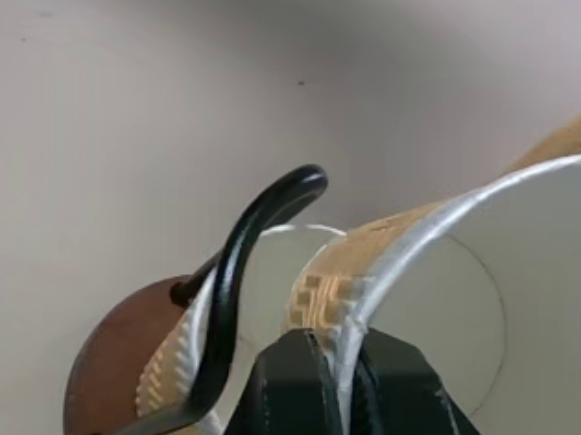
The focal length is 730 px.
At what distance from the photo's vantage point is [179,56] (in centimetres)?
32.0

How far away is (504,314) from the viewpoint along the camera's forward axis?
153mm

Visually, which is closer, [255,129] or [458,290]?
[458,290]

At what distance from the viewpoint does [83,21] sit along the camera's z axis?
11.94 inches

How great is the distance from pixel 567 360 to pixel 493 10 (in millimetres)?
328

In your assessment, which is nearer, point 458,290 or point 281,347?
point 281,347

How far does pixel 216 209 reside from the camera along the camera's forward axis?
30.1 cm

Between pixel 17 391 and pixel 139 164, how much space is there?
0.10 metres

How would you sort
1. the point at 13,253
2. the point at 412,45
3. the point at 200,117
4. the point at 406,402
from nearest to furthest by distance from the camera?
the point at 406,402 < the point at 13,253 < the point at 200,117 < the point at 412,45

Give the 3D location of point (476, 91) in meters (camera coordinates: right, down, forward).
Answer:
(0.098, -0.067, 0.400)

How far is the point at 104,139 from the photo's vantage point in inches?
11.36

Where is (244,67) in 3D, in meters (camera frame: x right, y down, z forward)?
(-0.021, -0.067, 0.334)

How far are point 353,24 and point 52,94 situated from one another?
0.16 meters

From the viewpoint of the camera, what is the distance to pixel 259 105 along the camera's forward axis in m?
0.33

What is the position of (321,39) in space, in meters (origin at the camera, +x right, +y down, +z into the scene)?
(0.015, -0.085, 0.361)

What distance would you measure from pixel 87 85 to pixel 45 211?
5.8cm

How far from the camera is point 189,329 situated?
0.617 feet

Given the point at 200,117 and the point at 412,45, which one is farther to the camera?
the point at 412,45

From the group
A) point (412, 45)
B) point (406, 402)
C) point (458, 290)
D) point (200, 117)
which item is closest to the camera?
point (406, 402)

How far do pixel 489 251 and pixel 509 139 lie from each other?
27.2 centimetres

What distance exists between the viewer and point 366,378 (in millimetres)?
78

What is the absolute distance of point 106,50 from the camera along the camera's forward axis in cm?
30.4

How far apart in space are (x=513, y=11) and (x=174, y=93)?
227 millimetres
